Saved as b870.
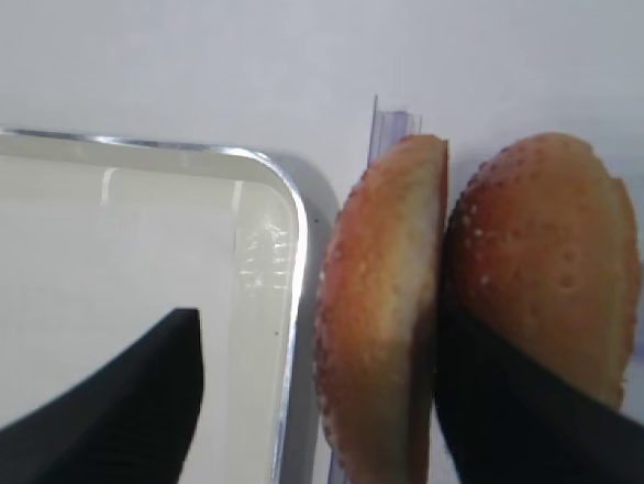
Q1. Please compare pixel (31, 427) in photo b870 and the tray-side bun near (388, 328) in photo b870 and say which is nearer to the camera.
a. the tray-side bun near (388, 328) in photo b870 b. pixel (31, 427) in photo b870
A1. b.

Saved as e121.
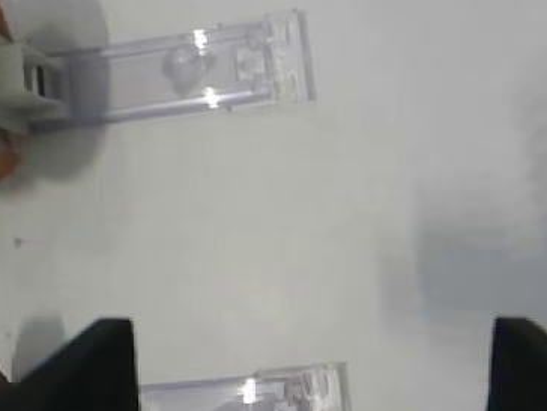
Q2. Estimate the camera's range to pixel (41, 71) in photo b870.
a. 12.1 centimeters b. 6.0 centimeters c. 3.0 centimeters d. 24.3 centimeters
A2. d.

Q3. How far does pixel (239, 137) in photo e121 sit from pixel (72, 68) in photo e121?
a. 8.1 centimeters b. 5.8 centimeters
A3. a.

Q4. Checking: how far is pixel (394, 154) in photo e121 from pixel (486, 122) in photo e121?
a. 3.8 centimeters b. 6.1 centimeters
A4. a.

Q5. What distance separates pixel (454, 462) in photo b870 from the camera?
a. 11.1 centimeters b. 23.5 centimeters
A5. a.

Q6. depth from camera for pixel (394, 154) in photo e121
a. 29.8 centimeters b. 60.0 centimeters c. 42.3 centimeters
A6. a.

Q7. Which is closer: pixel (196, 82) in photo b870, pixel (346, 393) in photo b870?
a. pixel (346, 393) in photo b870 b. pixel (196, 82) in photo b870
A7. a.

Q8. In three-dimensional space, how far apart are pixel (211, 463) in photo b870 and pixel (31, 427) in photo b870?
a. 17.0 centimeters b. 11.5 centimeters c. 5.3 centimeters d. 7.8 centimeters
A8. a.

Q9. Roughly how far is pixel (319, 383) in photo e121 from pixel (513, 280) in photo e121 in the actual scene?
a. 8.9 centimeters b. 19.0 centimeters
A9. a.

